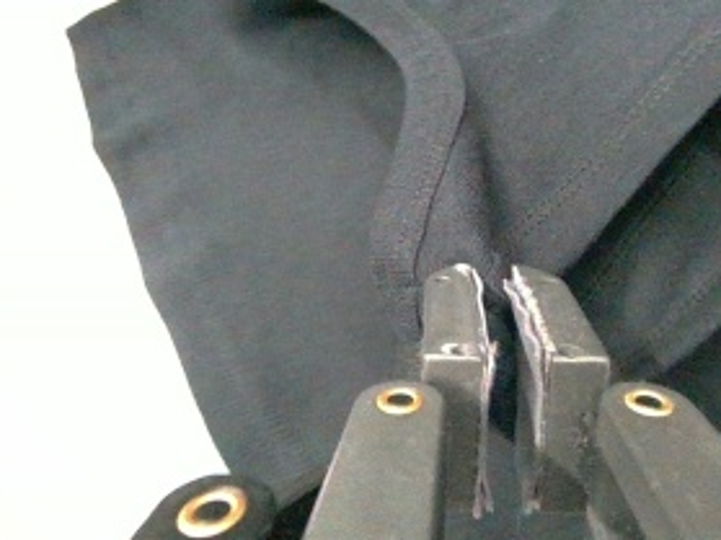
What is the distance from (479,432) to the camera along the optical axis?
0.255 feet

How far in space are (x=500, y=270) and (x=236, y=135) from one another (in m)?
0.140

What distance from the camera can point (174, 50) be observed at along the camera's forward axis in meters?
0.260

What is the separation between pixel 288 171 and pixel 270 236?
0.026 meters

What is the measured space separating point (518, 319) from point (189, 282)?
133 mm

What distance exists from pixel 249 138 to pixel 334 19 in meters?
0.059

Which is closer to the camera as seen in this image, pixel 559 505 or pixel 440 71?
pixel 559 505

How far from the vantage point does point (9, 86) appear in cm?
30.1

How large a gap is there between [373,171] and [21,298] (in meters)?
0.141

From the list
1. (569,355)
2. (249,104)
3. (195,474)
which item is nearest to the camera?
(569,355)

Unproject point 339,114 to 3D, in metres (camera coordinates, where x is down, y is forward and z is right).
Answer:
(-0.056, 0.206, -0.007)

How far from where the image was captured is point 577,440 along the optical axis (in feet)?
0.247

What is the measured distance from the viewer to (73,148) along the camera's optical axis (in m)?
0.258

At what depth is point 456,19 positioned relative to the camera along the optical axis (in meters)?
0.197

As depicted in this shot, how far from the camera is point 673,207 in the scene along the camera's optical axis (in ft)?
0.409

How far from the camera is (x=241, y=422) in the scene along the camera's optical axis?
0.160m

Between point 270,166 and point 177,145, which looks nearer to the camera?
point 270,166

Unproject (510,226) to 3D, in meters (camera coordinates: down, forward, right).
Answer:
(-0.010, 0.126, 0.035)

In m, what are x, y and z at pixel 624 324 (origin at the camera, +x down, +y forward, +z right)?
(0.011, 0.110, 0.055)

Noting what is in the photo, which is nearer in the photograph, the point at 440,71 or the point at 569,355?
the point at 569,355

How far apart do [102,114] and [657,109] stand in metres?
0.228

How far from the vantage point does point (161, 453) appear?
0.561 ft

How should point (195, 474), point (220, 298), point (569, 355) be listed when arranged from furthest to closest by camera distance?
point (220, 298) > point (195, 474) > point (569, 355)
